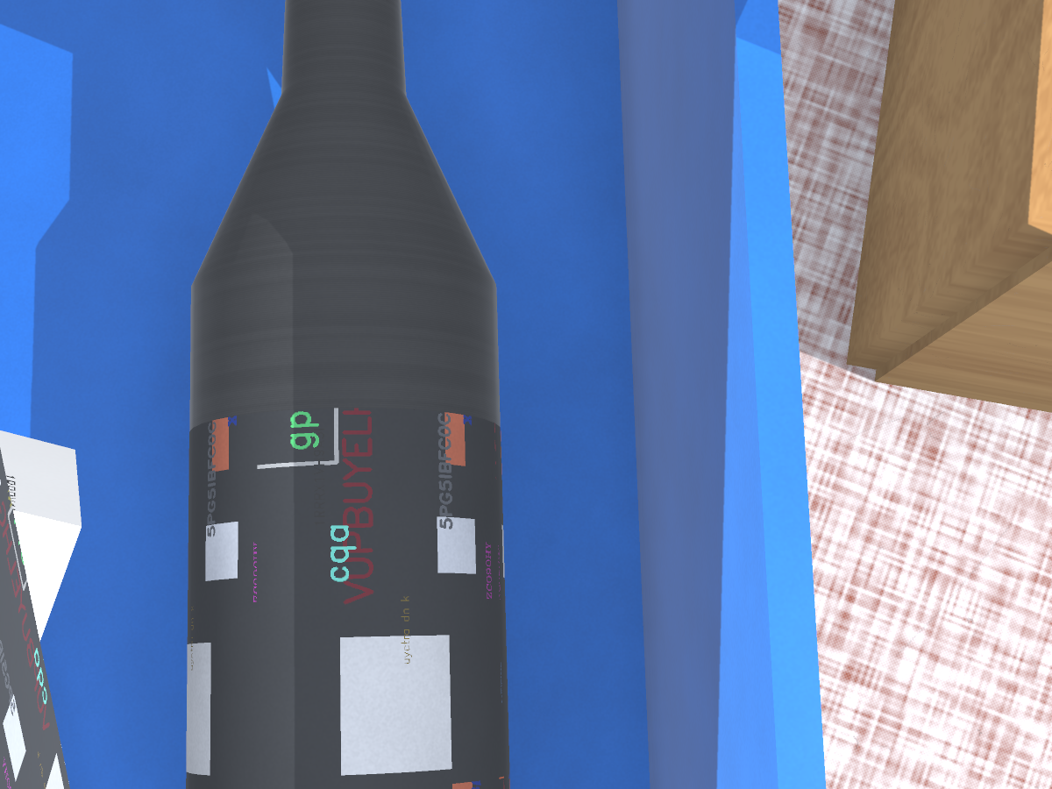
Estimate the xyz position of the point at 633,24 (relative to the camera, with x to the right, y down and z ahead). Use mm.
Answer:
(28, -98, 405)

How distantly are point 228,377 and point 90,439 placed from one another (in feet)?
0.27

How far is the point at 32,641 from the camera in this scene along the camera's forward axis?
0.776 feet

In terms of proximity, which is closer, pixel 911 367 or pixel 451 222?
pixel 451 222

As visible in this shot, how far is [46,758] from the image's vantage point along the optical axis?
9.30 inches

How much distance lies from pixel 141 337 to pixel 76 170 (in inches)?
2.03

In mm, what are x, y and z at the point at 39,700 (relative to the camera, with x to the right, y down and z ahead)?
(-75, 47, 236)

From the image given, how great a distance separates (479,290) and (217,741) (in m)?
0.12

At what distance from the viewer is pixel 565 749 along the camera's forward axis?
1.326 feet

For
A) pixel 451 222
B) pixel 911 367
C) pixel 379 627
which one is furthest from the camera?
pixel 911 367

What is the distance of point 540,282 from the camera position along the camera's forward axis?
42.6cm

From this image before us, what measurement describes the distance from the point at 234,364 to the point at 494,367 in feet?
0.21

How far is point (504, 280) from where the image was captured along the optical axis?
426mm

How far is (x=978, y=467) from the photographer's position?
426mm

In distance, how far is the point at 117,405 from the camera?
41.5 centimetres

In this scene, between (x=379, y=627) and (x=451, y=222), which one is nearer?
(x=379, y=627)

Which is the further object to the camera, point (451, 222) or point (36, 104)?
point (36, 104)

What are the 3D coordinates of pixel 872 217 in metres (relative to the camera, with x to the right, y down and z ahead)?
(0.097, -0.049, 0.428)

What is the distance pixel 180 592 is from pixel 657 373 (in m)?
0.14

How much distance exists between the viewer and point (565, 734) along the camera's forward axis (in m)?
0.41

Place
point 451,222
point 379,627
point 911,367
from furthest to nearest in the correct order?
point 911,367 > point 451,222 > point 379,627

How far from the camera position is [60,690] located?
40.1 cm
